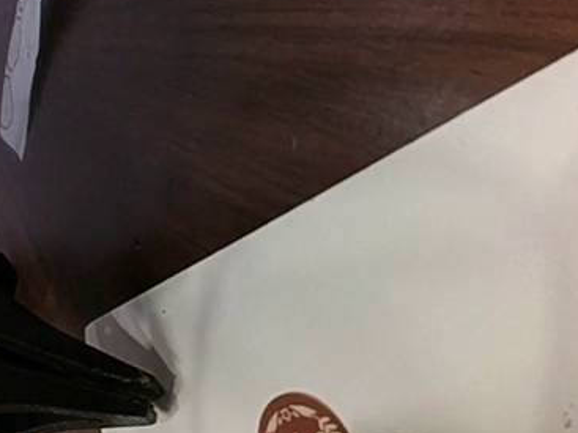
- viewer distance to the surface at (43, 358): 12.9 cm.
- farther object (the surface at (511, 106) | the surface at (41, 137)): The surface at (41, 137).
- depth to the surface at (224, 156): 13.1 cm.
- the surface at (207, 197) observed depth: 13.6 cm.
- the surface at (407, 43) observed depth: 9.3 cm.
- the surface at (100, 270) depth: 18.4 cm.
